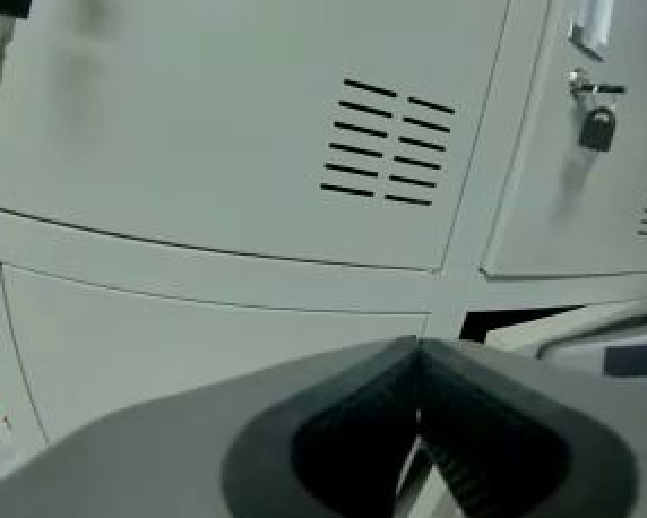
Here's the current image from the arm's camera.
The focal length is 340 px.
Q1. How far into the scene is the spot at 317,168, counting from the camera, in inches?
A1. approx. 6.8 in

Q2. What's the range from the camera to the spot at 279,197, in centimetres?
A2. approx. 17.6 cm

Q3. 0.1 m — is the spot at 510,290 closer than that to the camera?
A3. no

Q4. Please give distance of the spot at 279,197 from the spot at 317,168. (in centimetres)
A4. approx. 2.5 cm

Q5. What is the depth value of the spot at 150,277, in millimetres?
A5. approx. 185 mm

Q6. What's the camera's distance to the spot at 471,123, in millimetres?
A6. approx. 170 mm

